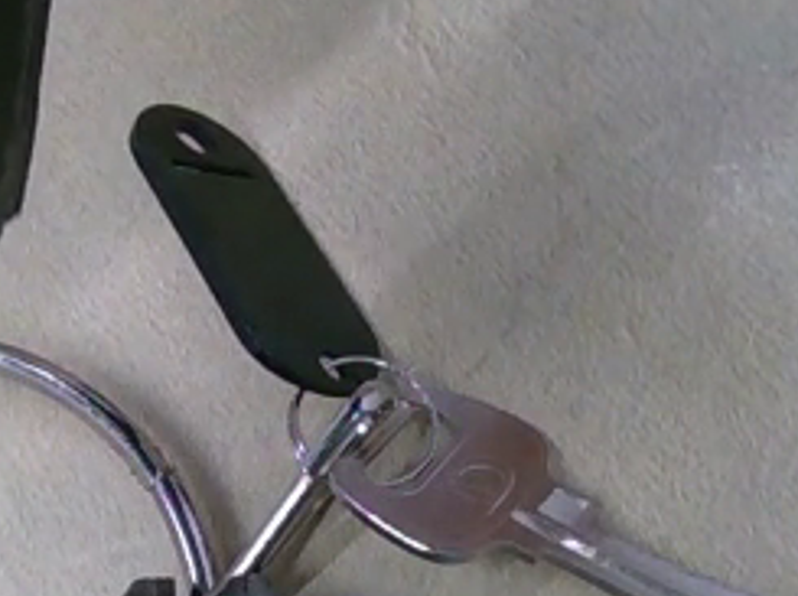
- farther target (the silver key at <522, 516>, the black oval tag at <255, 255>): The black oval tag
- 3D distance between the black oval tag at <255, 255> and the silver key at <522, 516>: 5cm
